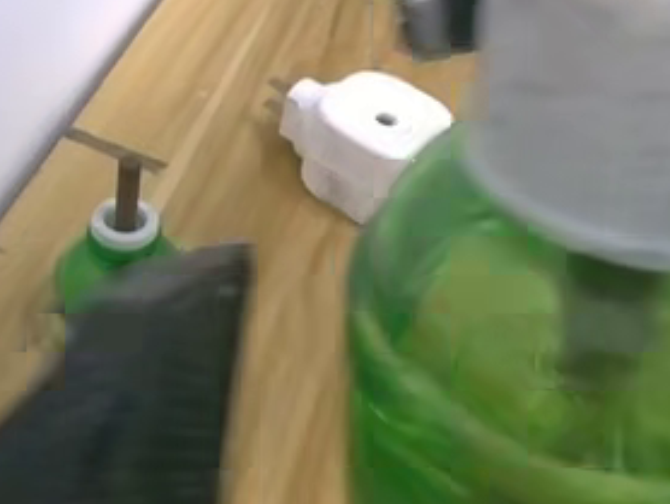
(1) nearer the camera? the heater at column 367, row 138 or point column 608, row 329
Solution: point column 608, row 329
(2) Which sits closer to the camera, point column 389, row 348 or point column 83, row 25, in this frame?
Solution: point column 389, row 348
(3) Find the real distance, not the image one, between the heater at column 367, row 138 and point column 608, row 329.
Solution: 13.1 inches
